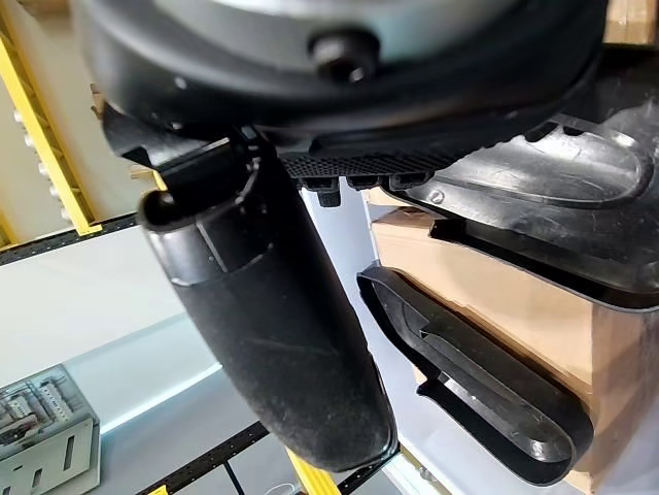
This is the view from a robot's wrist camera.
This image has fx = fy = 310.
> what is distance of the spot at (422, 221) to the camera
The spot at (422, 221) appears at a camera distance of 349mm.
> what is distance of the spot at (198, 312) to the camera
The spot at (198, 312) appears at a camera distance of 58mm.
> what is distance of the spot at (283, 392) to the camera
The spot at (283, 392) appears at a camera distance of 64mm.
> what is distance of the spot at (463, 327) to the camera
The spot at (463, 327) appears at a camera distance of 321mm.
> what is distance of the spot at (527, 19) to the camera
The spot at (527, 19) appears at a camera distance of 41mm.
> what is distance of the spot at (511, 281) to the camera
The spot at (511, 281) appears at a camera distance of 272mm.
